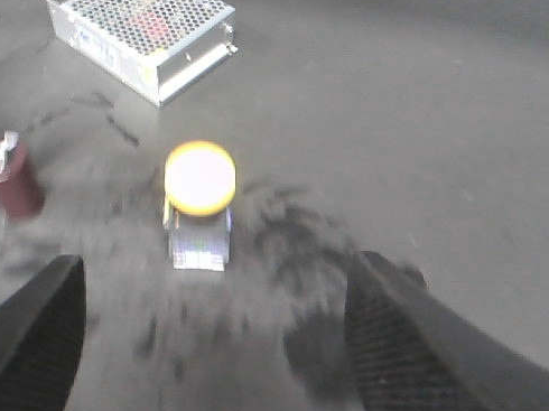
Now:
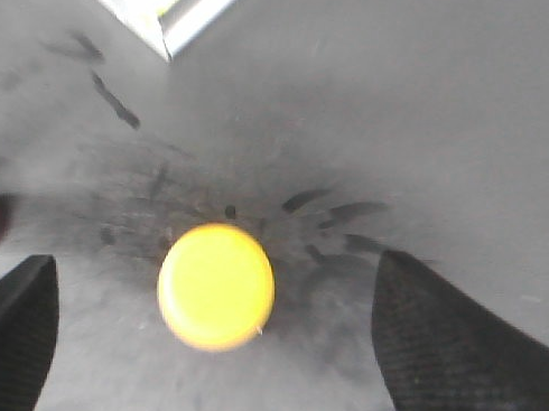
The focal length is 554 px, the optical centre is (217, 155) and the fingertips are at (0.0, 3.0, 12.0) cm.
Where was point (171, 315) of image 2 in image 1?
[172, 196]
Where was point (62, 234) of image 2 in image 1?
[83, 210]
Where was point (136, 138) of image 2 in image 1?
[136, 152]
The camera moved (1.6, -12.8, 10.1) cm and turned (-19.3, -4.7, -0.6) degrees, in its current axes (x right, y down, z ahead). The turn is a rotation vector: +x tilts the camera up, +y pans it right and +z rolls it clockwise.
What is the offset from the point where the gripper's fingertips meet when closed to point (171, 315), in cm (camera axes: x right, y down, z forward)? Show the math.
In image 1: (172, 196)
Lens distortion: small
Without the rotation = (172, 196) rotated by (19.3, 4.7, 0.6) degrees = (218, 6)
Shift in y = 6 - 315 = -309 px
Pixels from centre = 6 - 155 = -149 px
Depth = (focal length × move down - pixels from centre × move ahead) / shift = (554 × (-12.8) - (-149) × 10.1) / (-309) = (-7091.2 - (-1504.9)) / (-309) = -5586.3 / (-309) = 18.1 cm
Right of the camera = (x - centre x) × depth / focal length = (171 - 217) × 18.1 / 554 = -1.5 cm
Down from the camera = (y - centre y) × depth / focal length = (315 - 155) × 18.1 / 554 = 5.2 cm
From the fingertips = (right, down, depth) - fingertips = (-1.5, 5.2, 18.1) - (0.0, 3.0, 12.0) = (-1.5, 2.2, 6.1) cm
Would closing now pinch that exact spot? no
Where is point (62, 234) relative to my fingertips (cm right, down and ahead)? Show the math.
In image 1: (83, 210)
Lens distortion: small
Without the rotation = (83, 210) rotated by (19.3, 4.7, 0.6) degrees = (128, 20)
Shift in y = 20 - 234 = -214 px
Pixels from centre = 20 - 155 = -135 px
Depth = (focal length × move down - pixels from centre × move ahead) / shift = (554 × (-12.8) - (-135) × 10.1) / (-214) = (-7091.2 - (-1363.5)) / (-214) = -5727.7 / (-214) = 26.8 cm
Right of the camera = (x - centre x) × depth / focal length = (62 - 217) × 26.8 / 554 = -7.5 cm
Down from the camera = (y - centre y) × depth / focal length = (234 - 155) × 26.8 / 554 = 3.8 cm
From the fingertips = (right, down, depth) - fingertips = (-7.5, 3.8, 26.8) - (0.0, 3.0, 12.0) = (-7.5, 0.8, 14.8) cm
Would closing now pinch that exact spot? no
